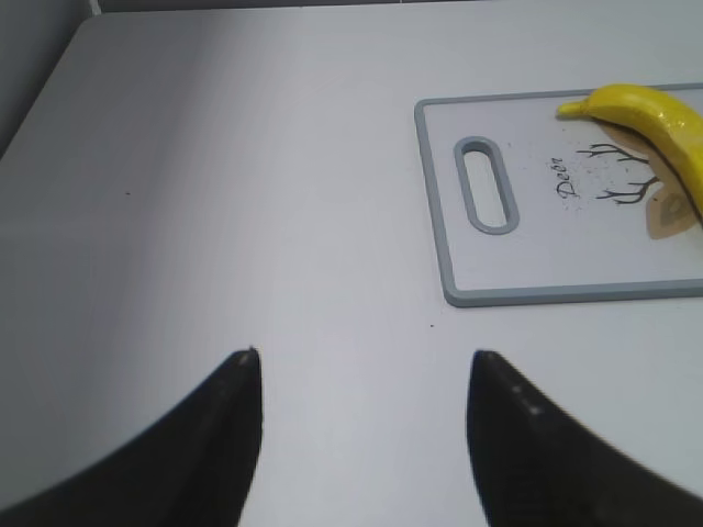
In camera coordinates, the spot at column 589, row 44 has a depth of 57.4 cm.
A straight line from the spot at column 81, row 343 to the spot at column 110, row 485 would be 36.0 cm long.
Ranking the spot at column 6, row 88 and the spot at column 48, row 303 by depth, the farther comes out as the spot at column 6, row 88.
